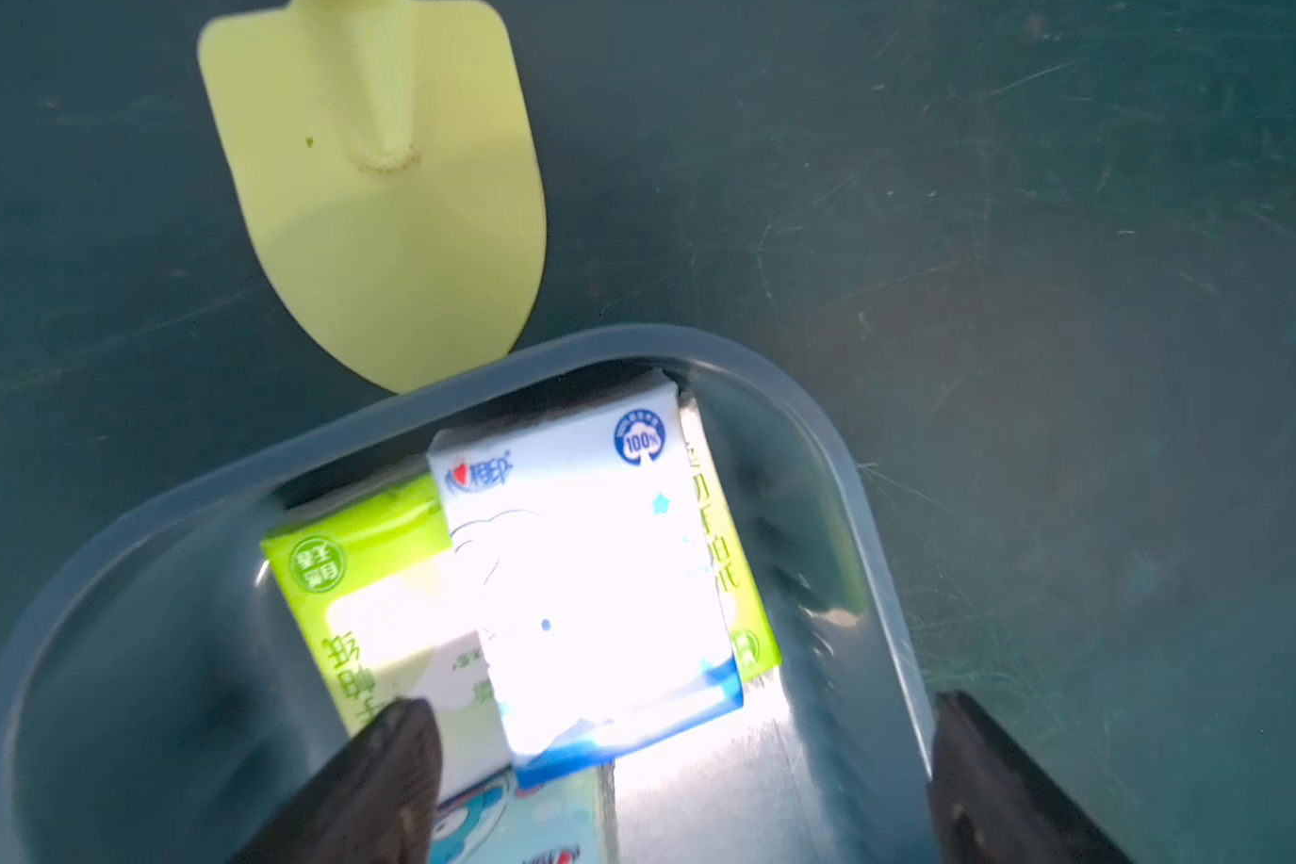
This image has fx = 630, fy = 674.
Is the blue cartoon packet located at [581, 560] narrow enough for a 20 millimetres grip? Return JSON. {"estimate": false}
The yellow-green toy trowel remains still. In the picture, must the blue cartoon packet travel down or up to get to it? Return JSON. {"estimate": "up"}
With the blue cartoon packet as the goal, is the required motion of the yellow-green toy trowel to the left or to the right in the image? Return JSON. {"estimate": "right"}
